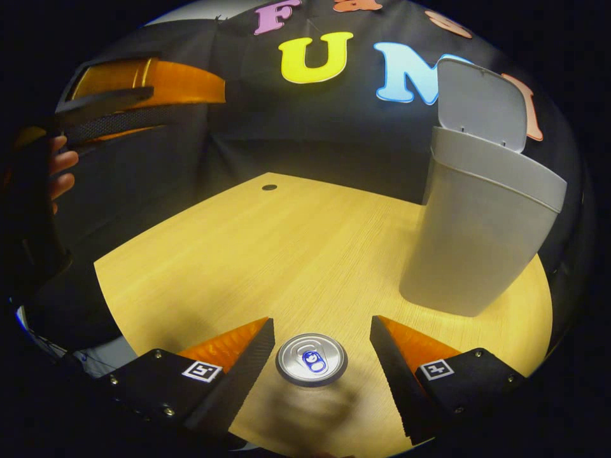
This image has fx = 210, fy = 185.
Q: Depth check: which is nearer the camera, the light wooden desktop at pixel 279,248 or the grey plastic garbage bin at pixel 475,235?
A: the grey plastic garbage bin
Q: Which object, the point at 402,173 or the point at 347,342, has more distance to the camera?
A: the point at 402,173
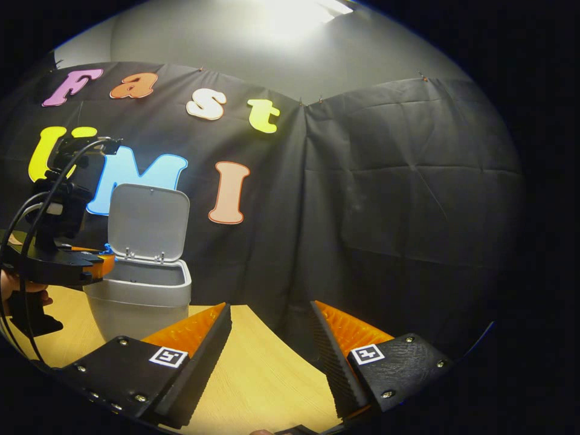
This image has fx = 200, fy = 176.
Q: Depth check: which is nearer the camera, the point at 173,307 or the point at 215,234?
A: the point at 173,307
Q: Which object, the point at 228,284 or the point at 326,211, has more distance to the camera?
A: the point at 326,211
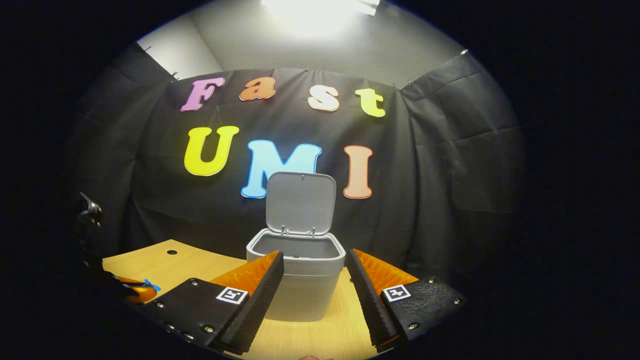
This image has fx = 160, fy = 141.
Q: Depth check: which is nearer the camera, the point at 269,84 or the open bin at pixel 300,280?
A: the open bin at pixel 300,280
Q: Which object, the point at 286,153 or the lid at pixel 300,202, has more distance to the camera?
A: the point at 286,153
